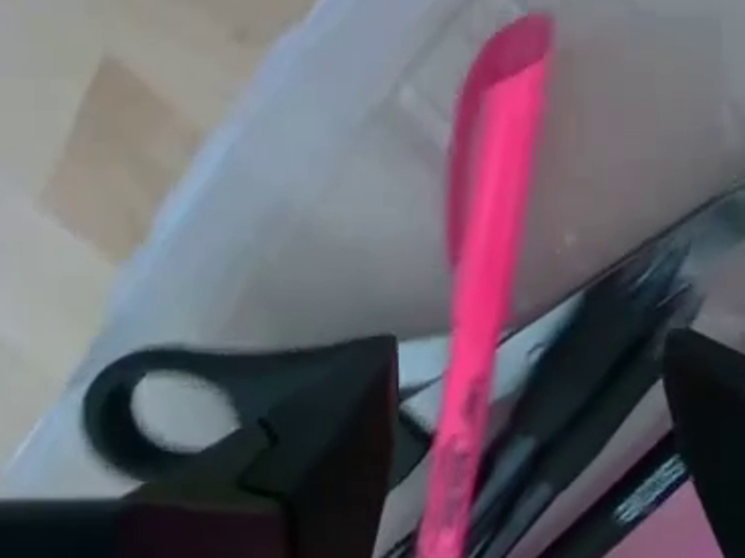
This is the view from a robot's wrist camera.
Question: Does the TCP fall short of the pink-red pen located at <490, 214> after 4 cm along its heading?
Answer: no

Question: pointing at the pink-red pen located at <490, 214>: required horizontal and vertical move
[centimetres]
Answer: left: 1; up: 2

